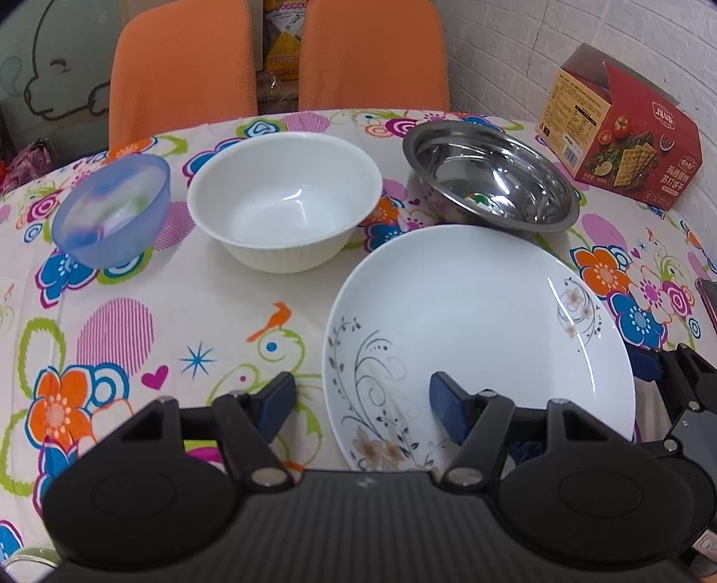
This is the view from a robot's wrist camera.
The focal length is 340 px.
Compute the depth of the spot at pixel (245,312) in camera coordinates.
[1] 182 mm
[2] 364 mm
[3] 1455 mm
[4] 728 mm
[1]
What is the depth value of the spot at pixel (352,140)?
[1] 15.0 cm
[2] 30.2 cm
[2]
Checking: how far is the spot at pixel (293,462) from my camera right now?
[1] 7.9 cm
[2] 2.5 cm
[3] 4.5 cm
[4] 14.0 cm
[4]
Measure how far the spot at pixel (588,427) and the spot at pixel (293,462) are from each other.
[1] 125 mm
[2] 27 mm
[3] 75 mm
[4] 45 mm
[1]
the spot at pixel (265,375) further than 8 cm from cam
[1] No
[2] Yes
[2]
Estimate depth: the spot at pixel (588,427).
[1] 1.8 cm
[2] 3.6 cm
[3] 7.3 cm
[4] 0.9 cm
[3]
